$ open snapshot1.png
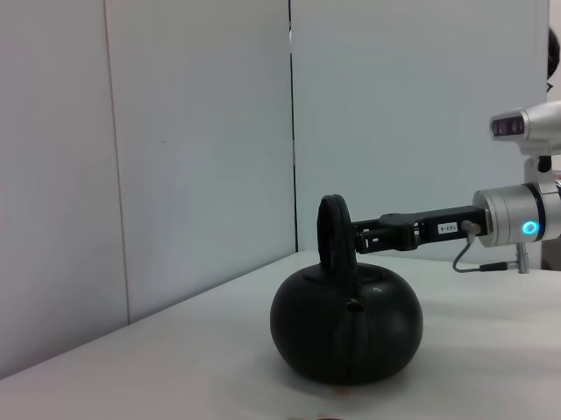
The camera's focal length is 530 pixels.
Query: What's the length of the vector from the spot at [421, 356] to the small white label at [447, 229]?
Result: A string stretched from the spot at [421, 356] to the small white label at [447, 229] would measure 4.9 inches.
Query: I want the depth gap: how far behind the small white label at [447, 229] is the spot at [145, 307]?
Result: In this image, the spot at [145, 307] is behind the small white label at [447, 229] by roughly 7.3 inches.
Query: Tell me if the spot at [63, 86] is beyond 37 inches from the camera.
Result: No.
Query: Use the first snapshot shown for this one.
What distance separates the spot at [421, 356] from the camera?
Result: The spot at [421, 356] appears at a camera distance of 20.0 inches.
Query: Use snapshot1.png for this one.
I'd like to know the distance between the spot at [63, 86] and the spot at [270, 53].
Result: The Euclidean distance from the spot at [63, 86] to the spot at [270, 53] measures 16.6 inches.
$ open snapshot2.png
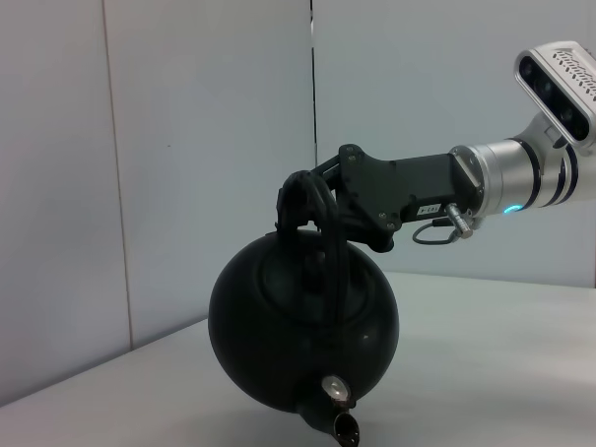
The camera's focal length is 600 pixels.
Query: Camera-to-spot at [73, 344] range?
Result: The spot at [73, 344] appears at a camera distance of 23.1 inches.
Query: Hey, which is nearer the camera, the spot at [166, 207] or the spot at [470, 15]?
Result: Of the spot at [166, 207] and the spot at [470, 15], the shallower in depth is the spot at [166, 207].
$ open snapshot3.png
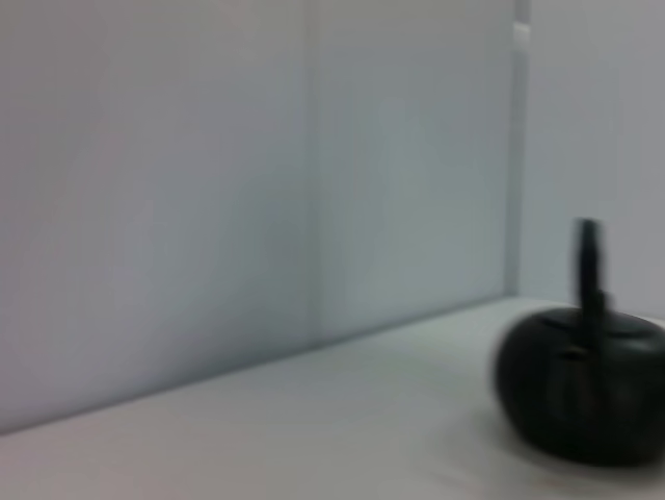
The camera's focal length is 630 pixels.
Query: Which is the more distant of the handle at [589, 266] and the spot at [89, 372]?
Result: Between the handle at [589, 266] and the spot at [89, 372], the one lying at greater depth is the spot at [89, 372].
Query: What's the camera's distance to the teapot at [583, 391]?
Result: The teapot at [583, 391] is at a depth of 14.5 inches.
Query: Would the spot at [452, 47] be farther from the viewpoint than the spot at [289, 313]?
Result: Yes.
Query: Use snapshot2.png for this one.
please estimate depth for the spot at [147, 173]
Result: From where the picture was taken, the spot at [147, 173] is about 26.1 inches away.
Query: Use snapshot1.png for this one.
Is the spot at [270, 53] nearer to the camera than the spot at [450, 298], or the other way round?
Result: Between the spot at [450, 298] and the spot at [270, 53], the one more in the foreground is the spot at [450, 298].
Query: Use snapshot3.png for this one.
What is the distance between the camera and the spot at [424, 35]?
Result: The distance from the camera to the spot at [424, 35] is 29.9 inches.
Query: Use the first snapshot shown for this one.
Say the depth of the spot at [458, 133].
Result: The scene depth at the spot at [458, 133] is 33.0 inches.
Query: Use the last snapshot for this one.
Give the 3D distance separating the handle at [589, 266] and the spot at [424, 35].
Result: The Euclidean distance from the handle at [589, 266] to the spot at [424, 35] measures 17.4 inches.
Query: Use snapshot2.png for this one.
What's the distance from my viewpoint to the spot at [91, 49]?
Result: From the lens, the spot at [91, 49] is about 23.4 inches away.
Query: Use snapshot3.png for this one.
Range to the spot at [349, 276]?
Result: The distance from the camera to the spot at [349, 276] is 27.9 inches.
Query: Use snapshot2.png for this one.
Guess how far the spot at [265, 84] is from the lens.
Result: Relative to the camera, the spot at [265, 84] sits at a depth of 33.5 inches.
